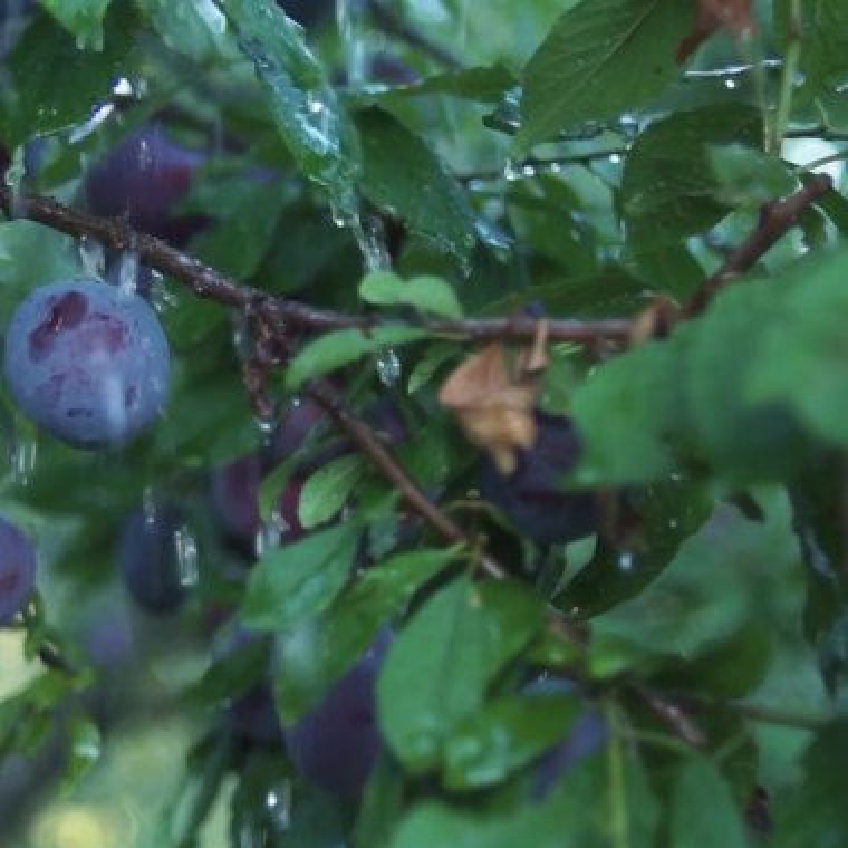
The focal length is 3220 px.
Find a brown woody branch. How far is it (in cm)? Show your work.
Location: (759, 239)
Endpoints: (683, 313), (824, 175)
Apparent size = √((824 - 683)² + (313 - 175)²) = 197 px
Actual size ≈ 4.3 cm
Depth = focal length · actual size / apparent size = 3220 · 4.3 / 197 = 70.3 cm
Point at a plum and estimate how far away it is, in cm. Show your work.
Location: (88, 362)
Endpoints: (23, 302), (152, 422)
Apparent size = √((152 - 23)² + (422 - 302)²) = 176 px
Actual size ≈ 4.5 cm
Depth = focal length · actual size / apparent size = 3220 · 4.5 / 176 = 82.3 cm
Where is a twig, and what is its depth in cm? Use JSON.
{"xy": [213, 277], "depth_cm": 79.9}
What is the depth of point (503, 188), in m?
0.96
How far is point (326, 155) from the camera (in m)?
0.80
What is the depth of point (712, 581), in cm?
131.0
